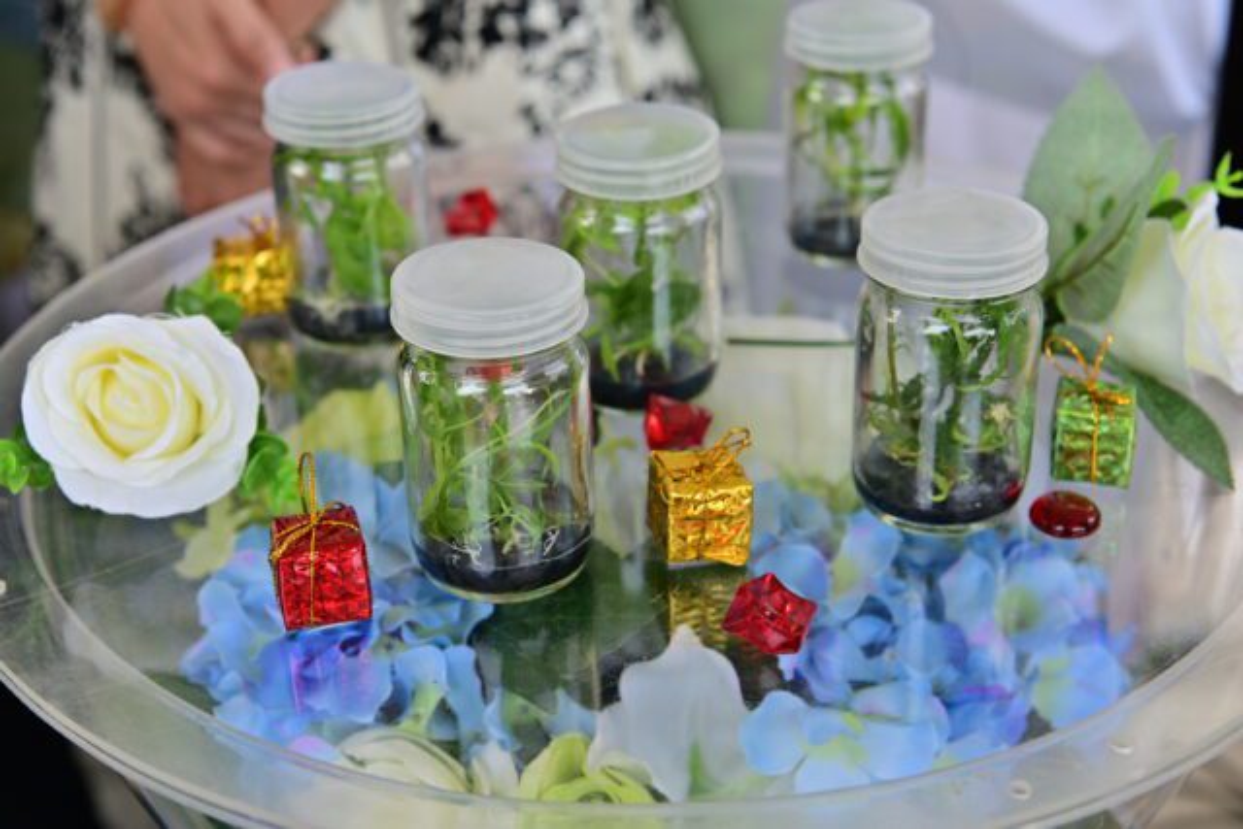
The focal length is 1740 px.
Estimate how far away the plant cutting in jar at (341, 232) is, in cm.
101.5
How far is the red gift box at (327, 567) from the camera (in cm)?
81.3
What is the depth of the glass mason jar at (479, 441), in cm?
81.0
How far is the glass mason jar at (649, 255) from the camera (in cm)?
94.8
